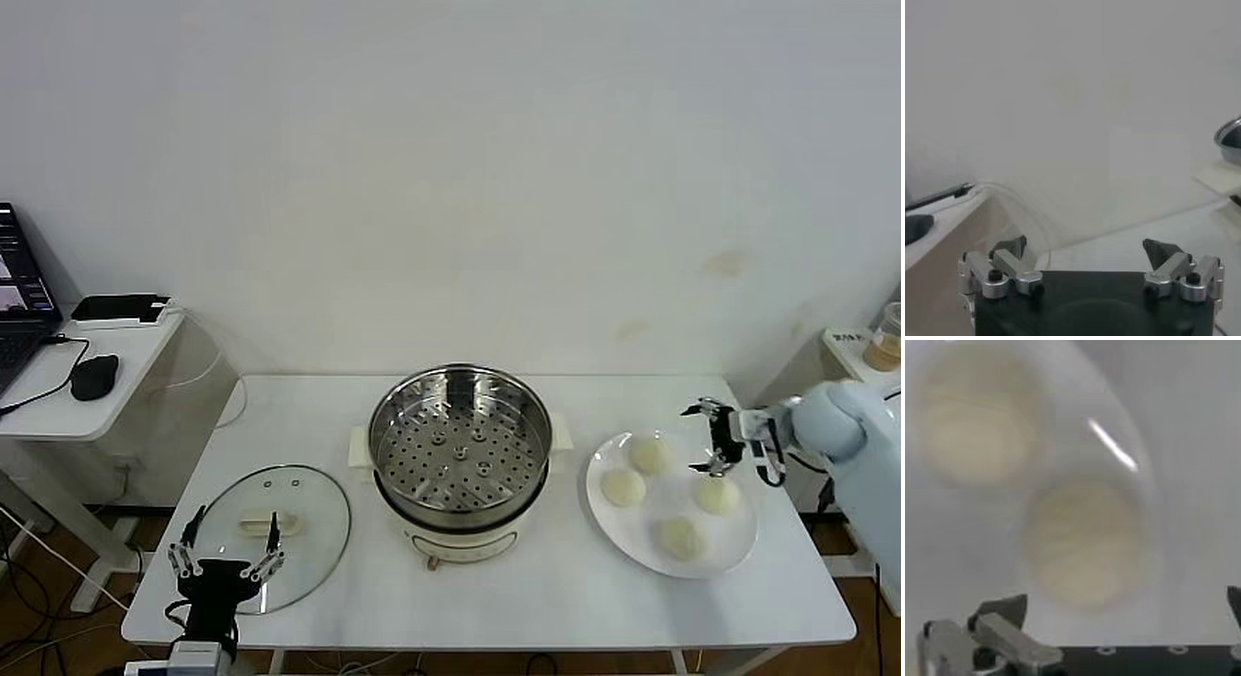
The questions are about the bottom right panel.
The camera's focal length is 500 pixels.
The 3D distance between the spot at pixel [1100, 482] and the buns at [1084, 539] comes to 4 centimeters.
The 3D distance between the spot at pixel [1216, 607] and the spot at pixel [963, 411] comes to 26 centimeters.
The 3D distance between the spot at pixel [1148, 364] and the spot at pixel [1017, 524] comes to 17 centimeters.
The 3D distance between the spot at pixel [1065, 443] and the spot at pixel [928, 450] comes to 9 centimeters.
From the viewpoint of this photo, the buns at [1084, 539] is 35 centimeters away.
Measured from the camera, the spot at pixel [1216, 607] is 41 centimeters away.
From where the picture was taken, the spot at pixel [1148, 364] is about 40 centimeters away.
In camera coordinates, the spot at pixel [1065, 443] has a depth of 34 centimeters.
